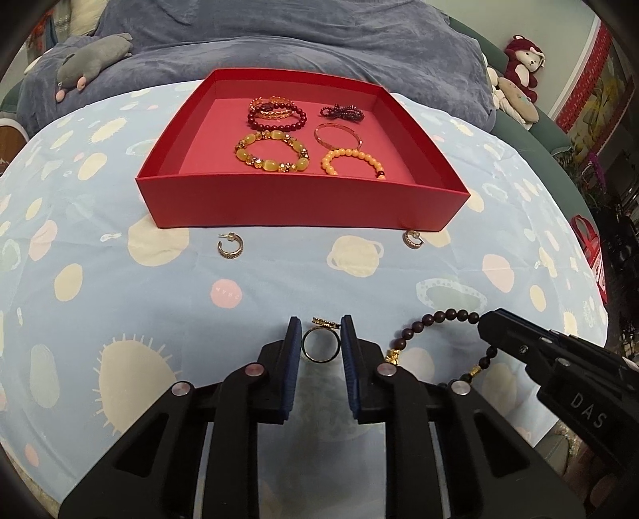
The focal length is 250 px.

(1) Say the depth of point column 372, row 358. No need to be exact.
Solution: 9 cm
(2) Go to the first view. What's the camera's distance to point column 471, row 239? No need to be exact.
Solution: 21 cm
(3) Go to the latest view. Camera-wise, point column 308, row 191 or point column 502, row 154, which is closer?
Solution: point column 308, row 191
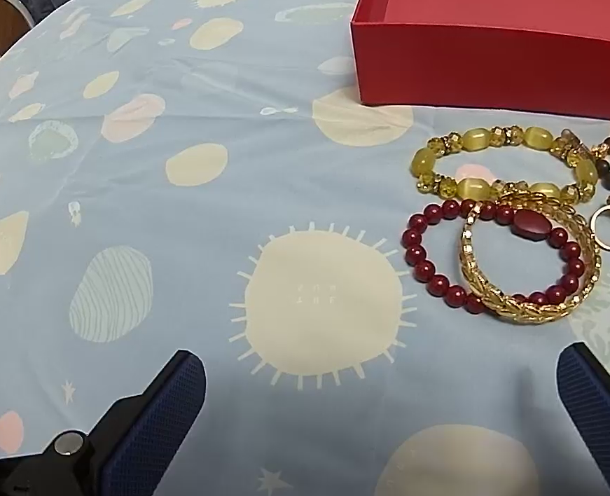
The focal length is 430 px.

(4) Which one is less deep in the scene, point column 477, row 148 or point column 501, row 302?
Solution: point column 501, row 302
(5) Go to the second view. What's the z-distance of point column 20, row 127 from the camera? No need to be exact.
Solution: 30 cm
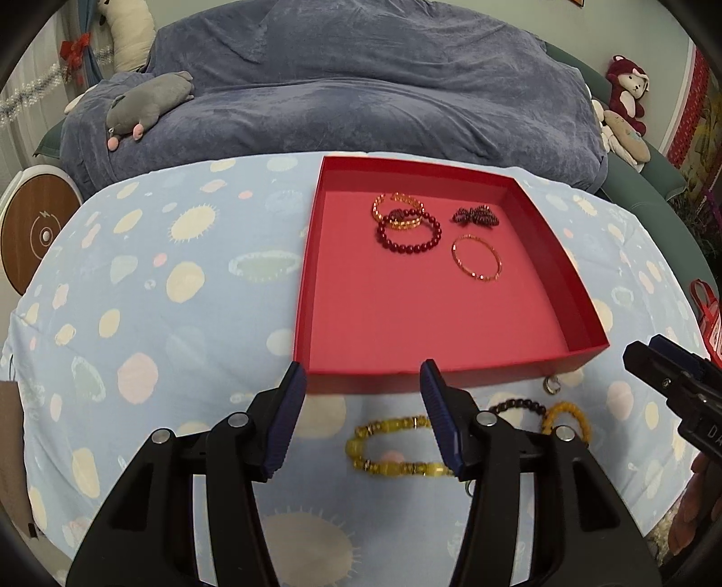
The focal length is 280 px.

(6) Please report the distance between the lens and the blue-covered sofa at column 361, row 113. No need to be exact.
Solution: 69 cm
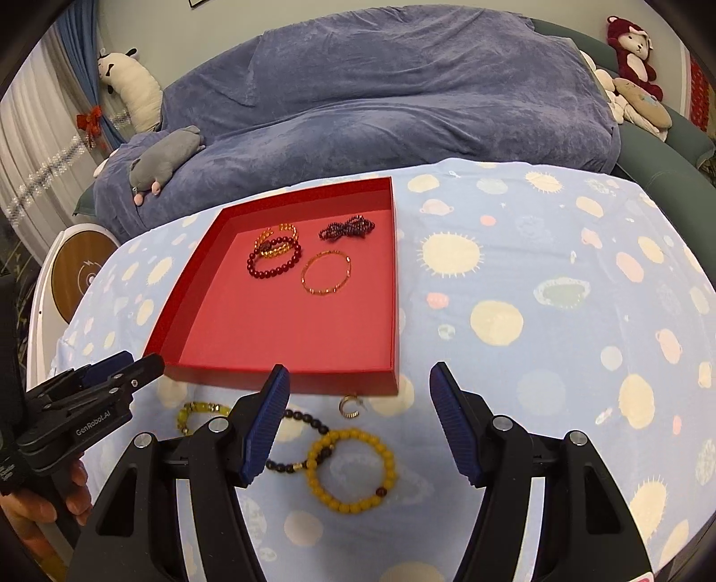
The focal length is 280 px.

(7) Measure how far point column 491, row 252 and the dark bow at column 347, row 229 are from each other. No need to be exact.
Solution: 17 cm
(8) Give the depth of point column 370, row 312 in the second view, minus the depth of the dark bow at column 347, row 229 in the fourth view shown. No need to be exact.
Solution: -17 cm
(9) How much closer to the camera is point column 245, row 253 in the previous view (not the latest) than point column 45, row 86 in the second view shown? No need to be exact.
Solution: 8 cm
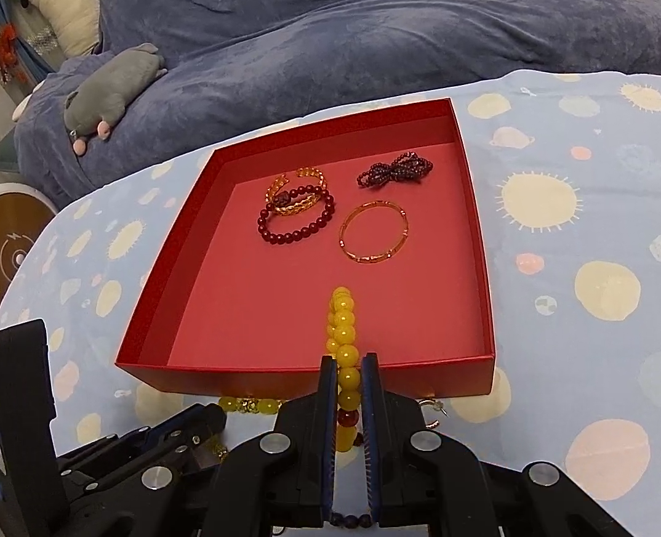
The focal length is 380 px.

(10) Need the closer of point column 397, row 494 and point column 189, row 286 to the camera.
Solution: point column 397, row 494
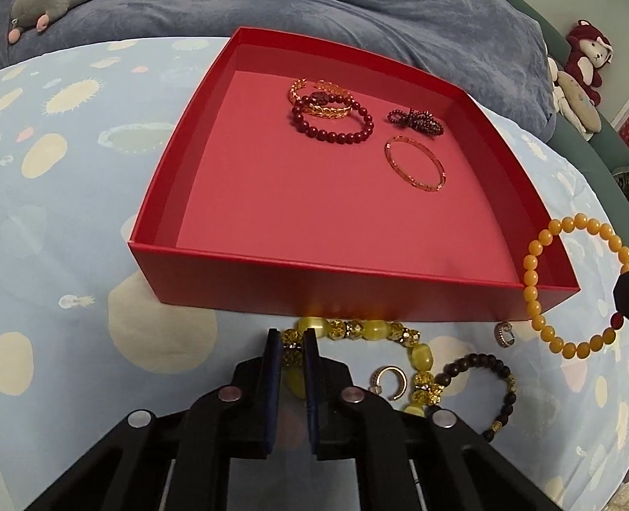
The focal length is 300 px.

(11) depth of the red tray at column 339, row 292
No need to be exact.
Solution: 11 cm
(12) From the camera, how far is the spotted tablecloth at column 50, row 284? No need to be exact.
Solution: 10 cm
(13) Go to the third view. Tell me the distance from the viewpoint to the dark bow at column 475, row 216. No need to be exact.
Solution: 30 cm
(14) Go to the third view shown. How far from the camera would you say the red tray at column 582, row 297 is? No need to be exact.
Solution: 19 cm
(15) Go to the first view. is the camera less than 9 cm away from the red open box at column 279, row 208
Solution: no
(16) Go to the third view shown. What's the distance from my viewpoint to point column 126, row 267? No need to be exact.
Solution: 23 cm
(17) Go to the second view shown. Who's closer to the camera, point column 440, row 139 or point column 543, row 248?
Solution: point column 543, row 248
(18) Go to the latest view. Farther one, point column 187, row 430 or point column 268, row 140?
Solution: point column 268, row 140
